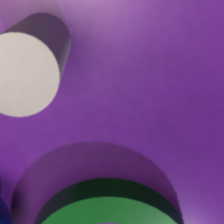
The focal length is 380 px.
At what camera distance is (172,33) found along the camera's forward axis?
23.3 cm

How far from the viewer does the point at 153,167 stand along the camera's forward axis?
26.3cm

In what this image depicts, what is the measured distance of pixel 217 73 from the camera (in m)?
0.243

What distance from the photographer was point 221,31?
0.768ft

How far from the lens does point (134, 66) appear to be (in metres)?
0.239

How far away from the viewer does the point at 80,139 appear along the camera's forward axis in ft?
0.832

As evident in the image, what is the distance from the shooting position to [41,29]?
167mm

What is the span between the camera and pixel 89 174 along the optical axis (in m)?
0.263
